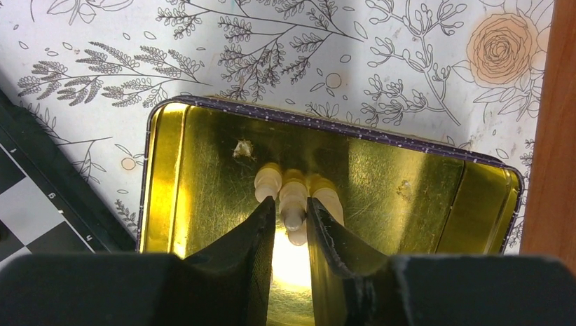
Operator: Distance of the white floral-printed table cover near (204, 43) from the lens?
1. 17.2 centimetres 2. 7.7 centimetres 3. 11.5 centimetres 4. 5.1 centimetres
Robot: 1. 17.2 centimetres
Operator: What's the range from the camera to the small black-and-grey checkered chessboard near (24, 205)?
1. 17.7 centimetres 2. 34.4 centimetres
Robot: 1. 17.7 centimetres
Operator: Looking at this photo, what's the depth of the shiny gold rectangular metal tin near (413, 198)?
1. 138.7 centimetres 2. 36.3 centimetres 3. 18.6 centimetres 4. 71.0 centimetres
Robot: 3. 18.6 centimetres
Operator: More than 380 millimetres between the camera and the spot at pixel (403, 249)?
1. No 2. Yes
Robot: 1. No
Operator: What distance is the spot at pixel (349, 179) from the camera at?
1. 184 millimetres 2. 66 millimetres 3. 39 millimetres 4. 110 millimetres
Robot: 1. 184 millimetres
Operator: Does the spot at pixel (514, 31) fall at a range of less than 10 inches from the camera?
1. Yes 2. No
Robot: 1. Yes
